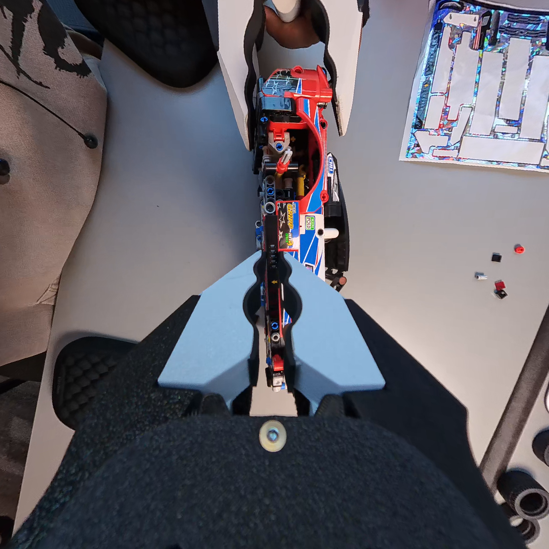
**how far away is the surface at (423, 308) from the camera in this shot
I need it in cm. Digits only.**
27.5

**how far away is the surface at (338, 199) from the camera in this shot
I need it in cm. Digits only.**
18.2

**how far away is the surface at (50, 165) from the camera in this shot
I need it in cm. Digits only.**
23.6

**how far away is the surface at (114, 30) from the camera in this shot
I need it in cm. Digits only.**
25.2

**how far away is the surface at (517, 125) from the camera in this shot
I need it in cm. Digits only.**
24.6

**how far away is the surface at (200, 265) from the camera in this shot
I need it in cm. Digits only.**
28.8

